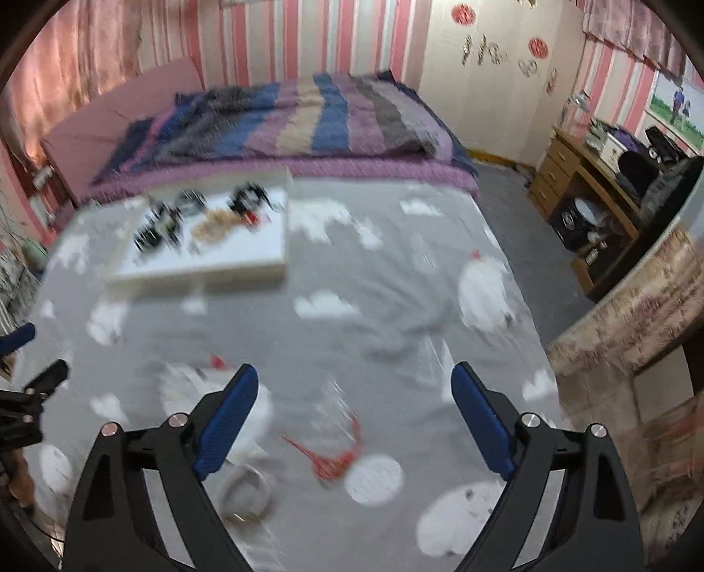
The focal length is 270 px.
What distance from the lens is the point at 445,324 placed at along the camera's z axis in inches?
13.64

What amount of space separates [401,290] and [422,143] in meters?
0.946

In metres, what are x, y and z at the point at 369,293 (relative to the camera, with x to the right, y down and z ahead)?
(0.023, 0.007, 0.366)

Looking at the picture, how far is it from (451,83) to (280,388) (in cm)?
252.3

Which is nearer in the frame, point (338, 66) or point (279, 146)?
point (279, 146)

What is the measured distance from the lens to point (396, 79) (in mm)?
2174

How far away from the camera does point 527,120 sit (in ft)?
6.138

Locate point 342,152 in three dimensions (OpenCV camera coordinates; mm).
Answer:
(-44, -579, 1050)

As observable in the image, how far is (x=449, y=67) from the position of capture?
5.201 feet

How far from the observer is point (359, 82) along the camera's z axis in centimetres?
188.4

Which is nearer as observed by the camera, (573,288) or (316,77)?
(573,288)

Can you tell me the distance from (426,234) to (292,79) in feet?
9.095

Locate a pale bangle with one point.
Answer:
[244, 489]

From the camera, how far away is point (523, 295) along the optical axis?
1344 mm

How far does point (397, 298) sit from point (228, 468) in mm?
302

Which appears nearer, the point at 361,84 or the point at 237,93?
the point at 237,93

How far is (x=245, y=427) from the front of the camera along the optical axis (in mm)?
253

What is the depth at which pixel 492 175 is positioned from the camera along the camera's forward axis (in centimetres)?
214.3
